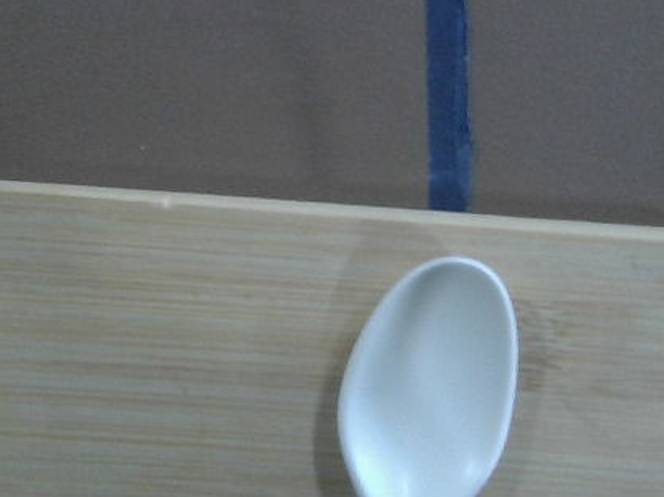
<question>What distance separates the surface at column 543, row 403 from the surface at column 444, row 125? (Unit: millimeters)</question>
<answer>Close to 63 millimetres.</answer>
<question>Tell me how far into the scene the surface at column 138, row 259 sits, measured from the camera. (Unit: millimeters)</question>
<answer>149 millimetres.</answer>
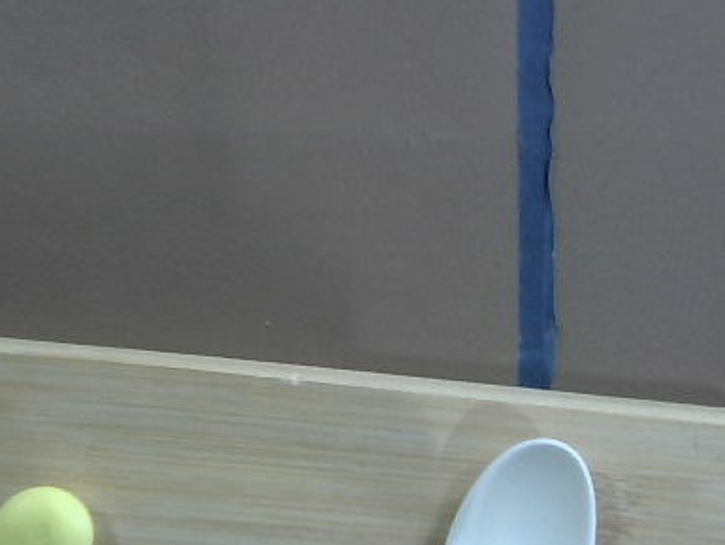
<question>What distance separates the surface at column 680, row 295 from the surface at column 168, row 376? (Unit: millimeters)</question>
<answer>Close to 130 millimetres.</answer>
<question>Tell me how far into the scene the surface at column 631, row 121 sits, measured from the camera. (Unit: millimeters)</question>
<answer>227 millimetres.</answer>
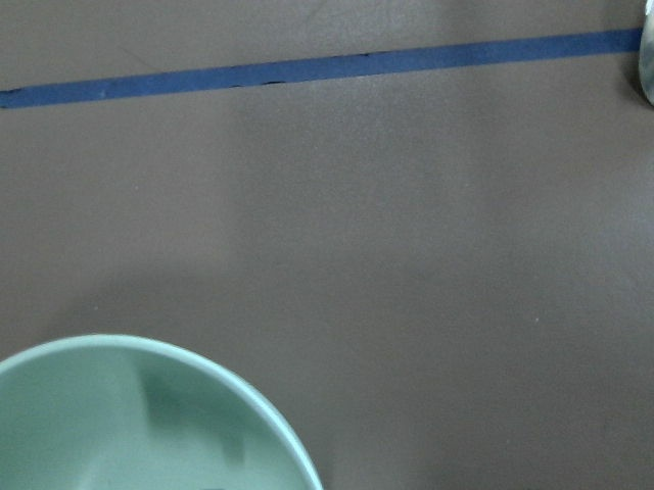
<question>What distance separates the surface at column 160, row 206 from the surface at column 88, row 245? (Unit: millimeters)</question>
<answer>Close to 35 millimetres.</answer>
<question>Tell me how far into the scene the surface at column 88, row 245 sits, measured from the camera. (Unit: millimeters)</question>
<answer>201 millimetres.</answer>
